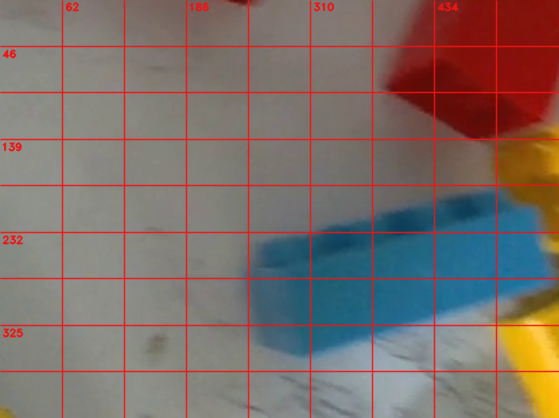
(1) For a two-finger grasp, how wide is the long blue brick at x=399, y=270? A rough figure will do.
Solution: 1 inch
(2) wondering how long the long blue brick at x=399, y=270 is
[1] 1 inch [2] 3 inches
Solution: 2
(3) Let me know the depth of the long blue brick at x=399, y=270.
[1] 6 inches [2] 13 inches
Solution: 1
